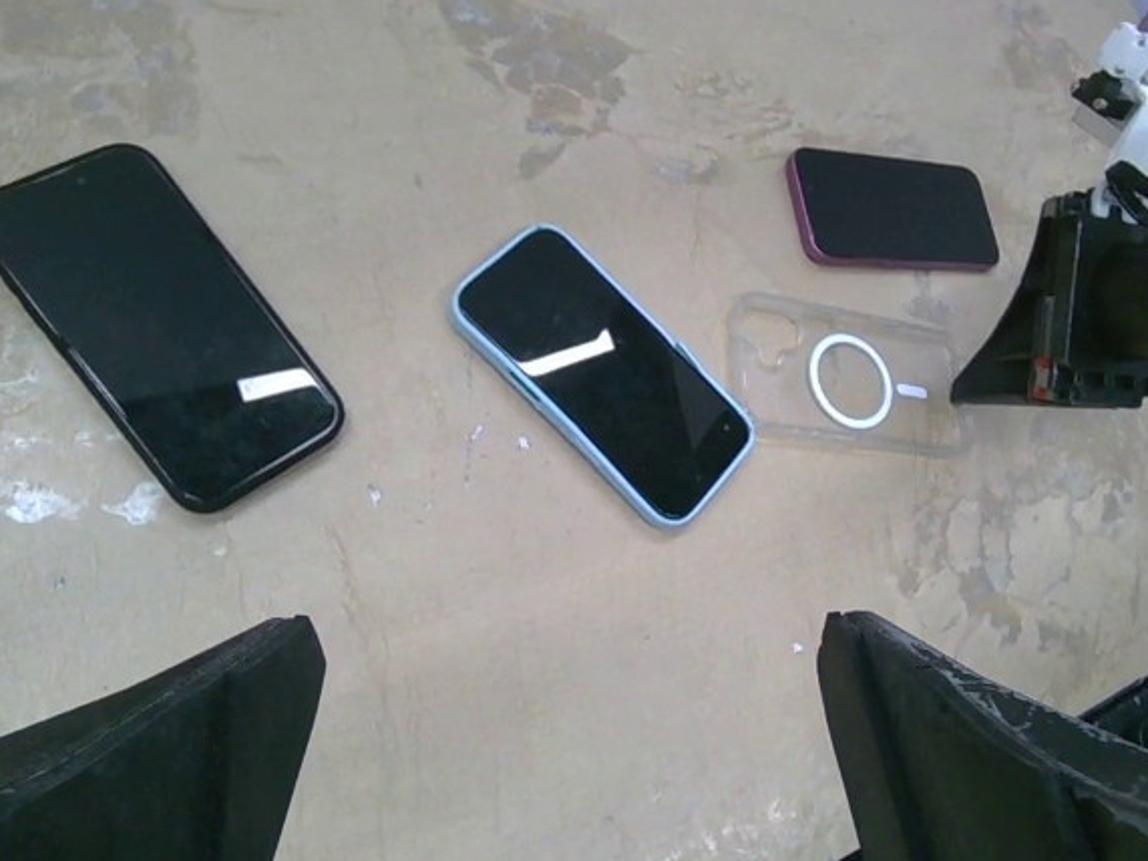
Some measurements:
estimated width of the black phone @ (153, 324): 0.075m
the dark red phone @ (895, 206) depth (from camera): 0.514m
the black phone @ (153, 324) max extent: 0.152m
